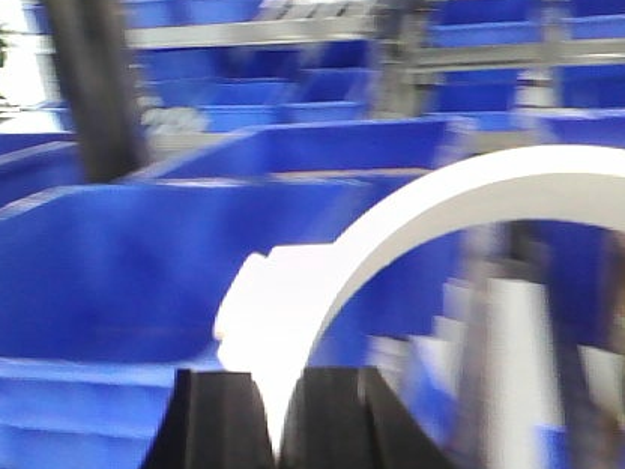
Depth-wise, of the spot at (188, 257) and the white curved PVC pipe at (472, 200), the nearer is the white curved PVC pipe at (472, 200).
The depth of the large blue bin at (23, 275) is 65 cm.
Compared with the spot at (531, 199), the spot at (116, 102) is farther from the lens by 85 cm.
